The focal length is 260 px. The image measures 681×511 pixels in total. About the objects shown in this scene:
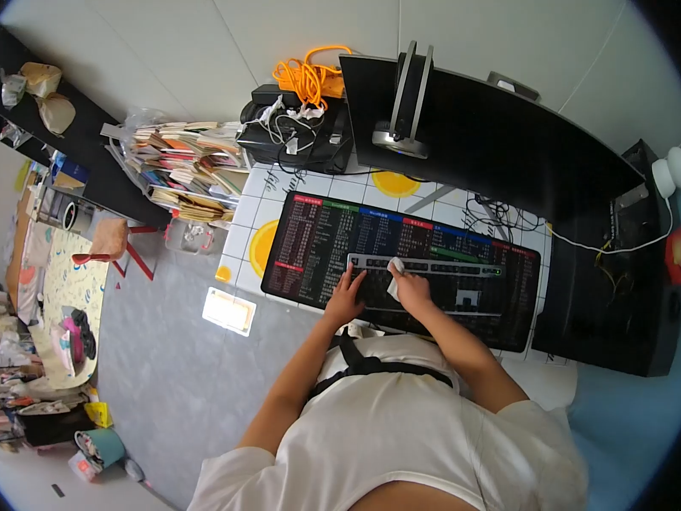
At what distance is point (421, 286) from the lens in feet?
1.740

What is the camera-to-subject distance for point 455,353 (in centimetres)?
40.5

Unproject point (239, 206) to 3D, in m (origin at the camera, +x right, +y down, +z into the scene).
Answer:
(-0.297, -0.145, 0.731)

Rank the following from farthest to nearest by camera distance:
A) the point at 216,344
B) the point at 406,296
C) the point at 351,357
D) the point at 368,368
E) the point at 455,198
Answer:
the point at 216,344 → the point at 455,198 → the point at 406,296 → the point at 351,357 → the point at 368,368

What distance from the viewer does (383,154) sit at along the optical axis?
61.9 centimetres

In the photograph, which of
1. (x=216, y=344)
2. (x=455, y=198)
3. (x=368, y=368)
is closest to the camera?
(x=368, y=368)

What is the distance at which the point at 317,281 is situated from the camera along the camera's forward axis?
0.665m

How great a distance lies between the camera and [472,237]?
623 mm

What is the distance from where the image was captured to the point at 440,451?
180mm

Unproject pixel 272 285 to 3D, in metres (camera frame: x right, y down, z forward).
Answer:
(-0.181, 0.079, 0.682)

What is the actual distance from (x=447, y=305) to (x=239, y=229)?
1.966ft

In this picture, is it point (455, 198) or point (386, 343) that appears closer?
point (386, 343)

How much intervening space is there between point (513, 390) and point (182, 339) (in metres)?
2.032

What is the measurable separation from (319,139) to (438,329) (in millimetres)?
486

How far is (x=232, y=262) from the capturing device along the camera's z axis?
70.1 centimetres

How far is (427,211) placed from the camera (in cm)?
65.3

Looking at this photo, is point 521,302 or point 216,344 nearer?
point 521,302

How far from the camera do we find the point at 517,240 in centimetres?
60.1

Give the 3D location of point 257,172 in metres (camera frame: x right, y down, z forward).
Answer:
(-0.247, -0.250, 0.735)

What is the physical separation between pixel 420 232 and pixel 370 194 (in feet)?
0.544

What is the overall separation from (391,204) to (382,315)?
0.932 ft

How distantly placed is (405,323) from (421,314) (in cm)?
14.9

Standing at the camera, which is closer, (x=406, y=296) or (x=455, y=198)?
(x=406, y=296)
